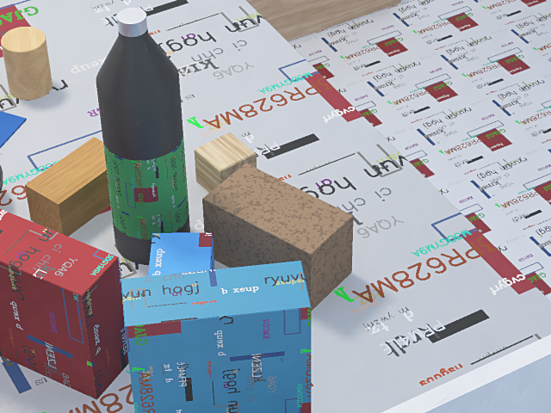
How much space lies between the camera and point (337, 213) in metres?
1.578

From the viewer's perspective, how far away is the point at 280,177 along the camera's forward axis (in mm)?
1761

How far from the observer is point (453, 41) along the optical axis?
3.081 metres

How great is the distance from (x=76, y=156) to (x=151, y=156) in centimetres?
19.7

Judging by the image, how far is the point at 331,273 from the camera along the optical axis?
1.590 metres

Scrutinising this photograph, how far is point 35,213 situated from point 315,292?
1.165ft

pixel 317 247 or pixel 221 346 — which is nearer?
pixel 221 346

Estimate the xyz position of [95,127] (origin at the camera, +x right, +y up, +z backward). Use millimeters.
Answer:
(-229, 100, -1840)

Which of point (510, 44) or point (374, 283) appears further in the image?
point (510, 44)

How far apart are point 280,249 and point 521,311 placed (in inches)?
10.80

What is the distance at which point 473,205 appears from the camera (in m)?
2.686

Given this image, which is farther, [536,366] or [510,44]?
[510,44]

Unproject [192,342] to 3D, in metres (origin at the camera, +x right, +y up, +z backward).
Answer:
(-0.075, -0.123, -1.305)

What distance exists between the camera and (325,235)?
1552 millimetres

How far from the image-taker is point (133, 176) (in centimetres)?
156.1

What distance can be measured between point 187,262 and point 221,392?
221mm

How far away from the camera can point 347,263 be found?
5.296 feet

